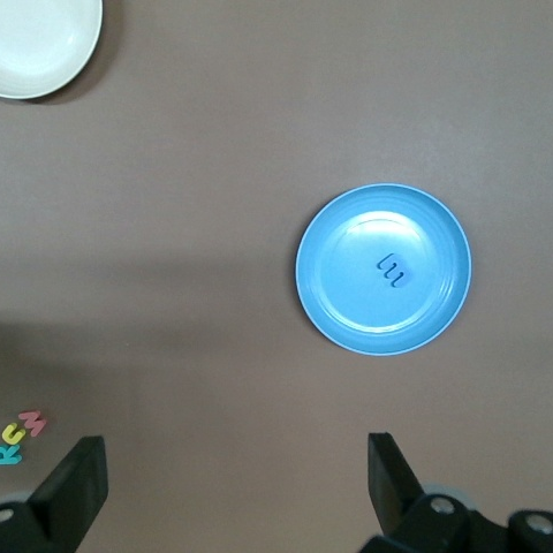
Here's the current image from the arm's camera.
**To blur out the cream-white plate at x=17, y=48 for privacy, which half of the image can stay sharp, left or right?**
Right.

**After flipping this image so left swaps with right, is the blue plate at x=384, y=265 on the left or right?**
Left.

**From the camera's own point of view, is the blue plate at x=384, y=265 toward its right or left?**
Right.

